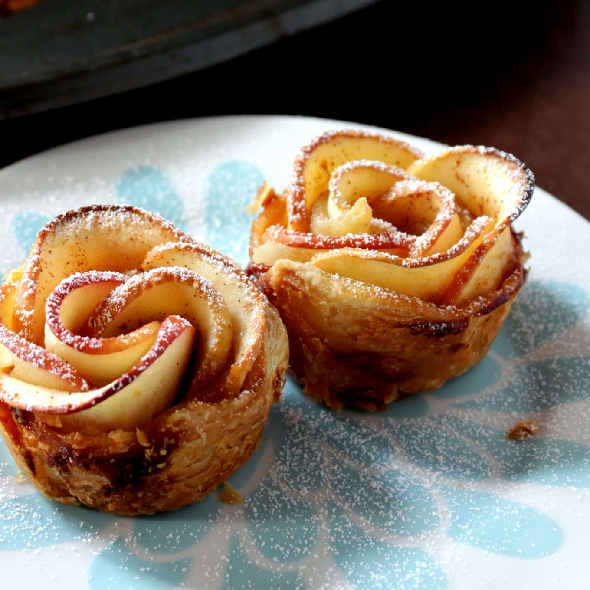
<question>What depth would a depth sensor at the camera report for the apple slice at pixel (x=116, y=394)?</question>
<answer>35.8cm</answer>
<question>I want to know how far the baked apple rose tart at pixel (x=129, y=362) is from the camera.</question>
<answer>36.4cm</answer>
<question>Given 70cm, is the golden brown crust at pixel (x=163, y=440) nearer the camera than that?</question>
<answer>Yes</answer>
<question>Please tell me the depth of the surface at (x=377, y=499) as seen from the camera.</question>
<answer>38.7cm</answer>
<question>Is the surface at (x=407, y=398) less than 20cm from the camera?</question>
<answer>No</answer>
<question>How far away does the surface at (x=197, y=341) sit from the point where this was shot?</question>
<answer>37.8cm</answer>
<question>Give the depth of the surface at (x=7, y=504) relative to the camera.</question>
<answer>37.1cm</answer>
